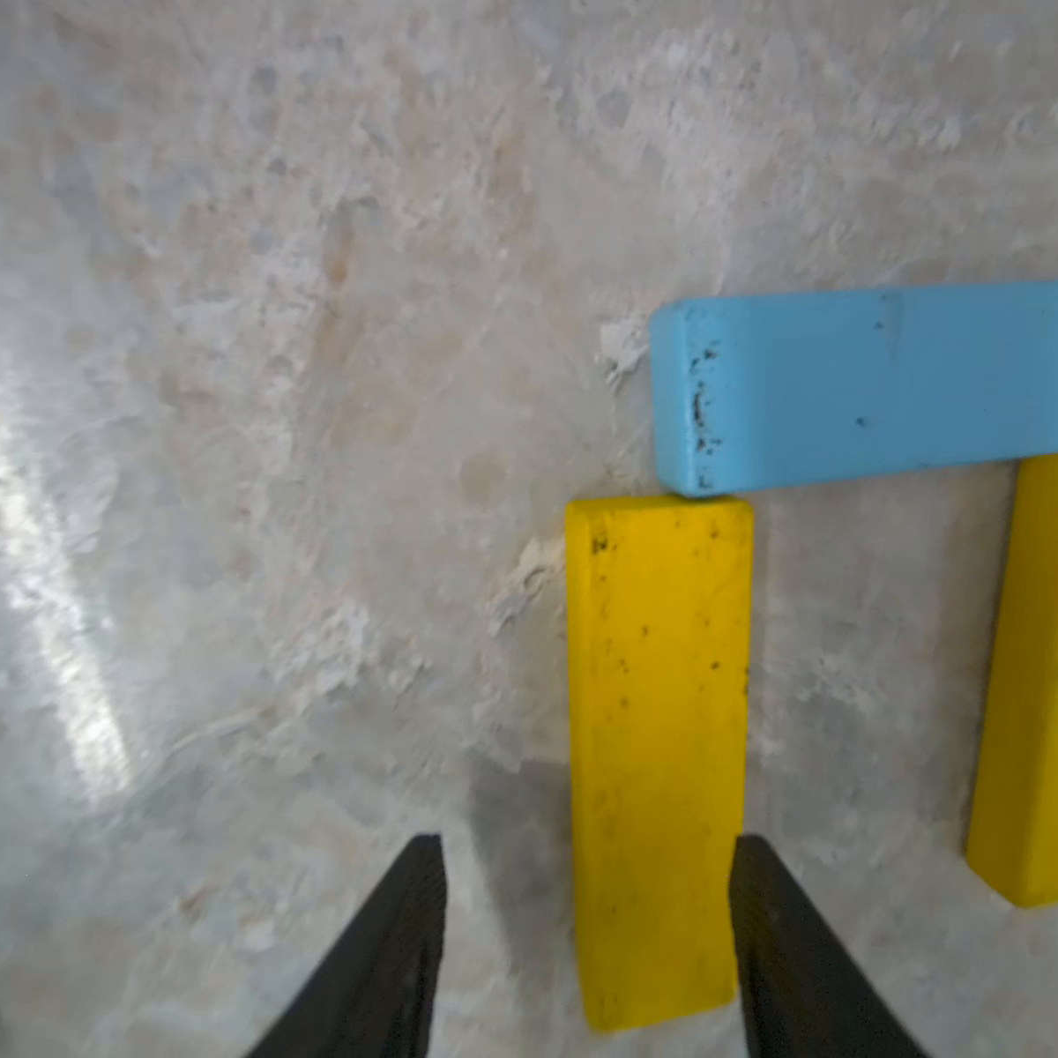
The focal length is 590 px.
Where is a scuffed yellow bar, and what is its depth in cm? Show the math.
Pixel: (656, 714)
Edge pixels: (570, 764), (745, 764)
Apparent span = 745 - 570 = 175 px
Actual span ≈ 3.1 cm
Depth = focal length × actual span / apparent span = 590 × 3.1 / 175 = 10.5 cm
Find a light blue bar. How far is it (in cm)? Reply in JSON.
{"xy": [894, 386], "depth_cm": 9.9}
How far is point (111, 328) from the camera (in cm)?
8.6
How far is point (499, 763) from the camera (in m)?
0.11
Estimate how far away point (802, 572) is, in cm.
11.8
